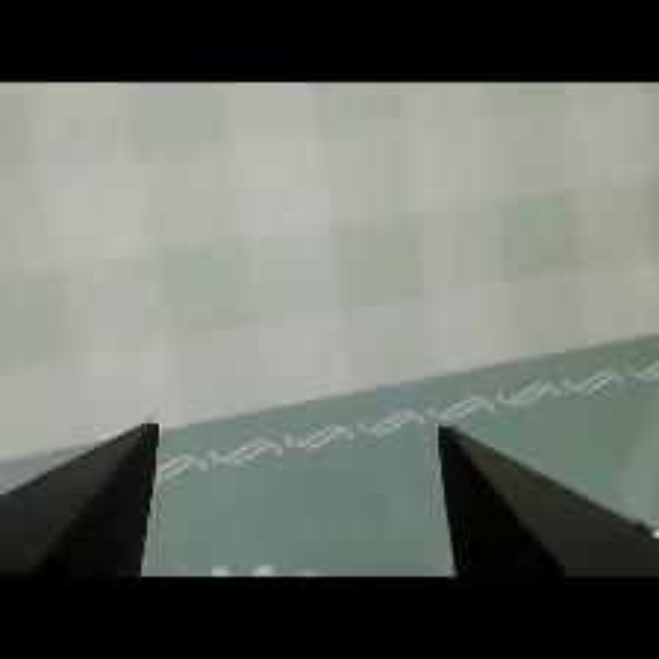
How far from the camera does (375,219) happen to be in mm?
316

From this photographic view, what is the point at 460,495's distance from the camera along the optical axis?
0.11 m

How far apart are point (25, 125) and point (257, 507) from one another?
192mm

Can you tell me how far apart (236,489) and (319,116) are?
171 mm

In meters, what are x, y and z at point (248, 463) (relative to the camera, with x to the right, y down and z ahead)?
(-0.027, 0.056, 0.324)

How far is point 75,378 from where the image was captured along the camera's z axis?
0.30 meters

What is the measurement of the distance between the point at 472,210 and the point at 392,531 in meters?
0.16

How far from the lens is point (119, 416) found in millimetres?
309

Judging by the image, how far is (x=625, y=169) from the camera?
33.4 centimetres

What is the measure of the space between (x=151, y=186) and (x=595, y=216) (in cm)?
20.6

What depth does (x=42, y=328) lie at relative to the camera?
0.30 meters

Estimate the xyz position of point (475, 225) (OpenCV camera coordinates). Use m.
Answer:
(0.077, -0.054, 0.325)

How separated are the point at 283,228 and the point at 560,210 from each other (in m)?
0.13

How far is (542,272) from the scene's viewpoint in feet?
1.10

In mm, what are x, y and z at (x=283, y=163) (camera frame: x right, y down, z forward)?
(-10, -77, 305)

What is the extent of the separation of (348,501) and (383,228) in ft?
0.42

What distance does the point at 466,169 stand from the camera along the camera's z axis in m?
0.32

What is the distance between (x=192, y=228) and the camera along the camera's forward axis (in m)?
0.30
